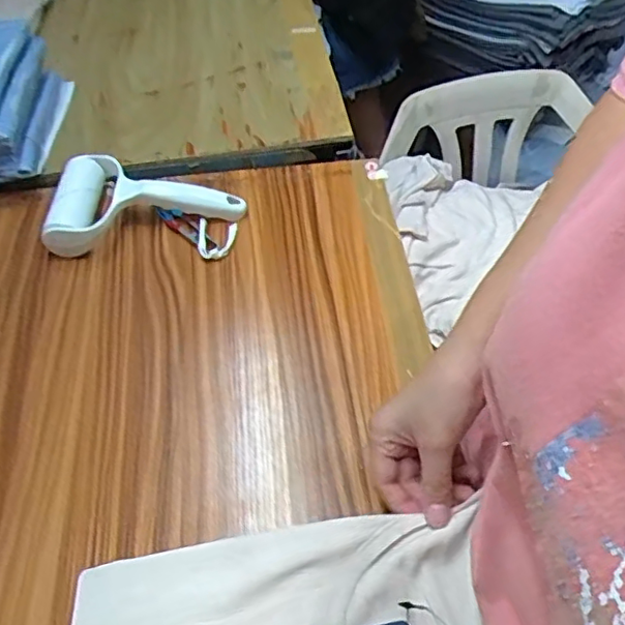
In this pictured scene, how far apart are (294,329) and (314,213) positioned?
153 millimetres

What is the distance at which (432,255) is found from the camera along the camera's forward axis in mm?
799

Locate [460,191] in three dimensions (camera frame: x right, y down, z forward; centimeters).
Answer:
(22.3, -18.1, 92.8)

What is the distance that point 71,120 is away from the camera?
27.69 inches

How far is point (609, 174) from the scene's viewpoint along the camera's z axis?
21.2 cm

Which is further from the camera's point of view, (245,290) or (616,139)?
(245,290)

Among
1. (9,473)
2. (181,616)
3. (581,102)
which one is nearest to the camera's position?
(181,616)

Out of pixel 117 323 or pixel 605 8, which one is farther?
pixel 605 8

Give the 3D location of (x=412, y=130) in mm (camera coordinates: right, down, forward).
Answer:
(156, -284, 969)

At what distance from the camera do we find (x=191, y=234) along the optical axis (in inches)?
24.46

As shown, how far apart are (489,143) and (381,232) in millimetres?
499

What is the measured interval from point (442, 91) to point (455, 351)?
68.0cm

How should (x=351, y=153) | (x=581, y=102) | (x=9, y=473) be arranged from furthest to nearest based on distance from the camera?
(x=581, y=102), (x=351, y=153), (x=9, y=473)

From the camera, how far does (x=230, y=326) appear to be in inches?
21.96

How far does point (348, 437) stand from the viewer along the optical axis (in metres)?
0.48

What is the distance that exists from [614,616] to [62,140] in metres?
0.69

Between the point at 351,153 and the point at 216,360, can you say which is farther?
the point at 351,153

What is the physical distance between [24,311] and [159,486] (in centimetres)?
21.6

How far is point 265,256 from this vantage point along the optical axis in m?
0.60

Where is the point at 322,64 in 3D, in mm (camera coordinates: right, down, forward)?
(13, -326, 814)

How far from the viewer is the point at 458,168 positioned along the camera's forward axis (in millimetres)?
1023

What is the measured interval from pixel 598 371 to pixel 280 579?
0.26 m

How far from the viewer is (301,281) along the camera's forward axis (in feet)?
1.93
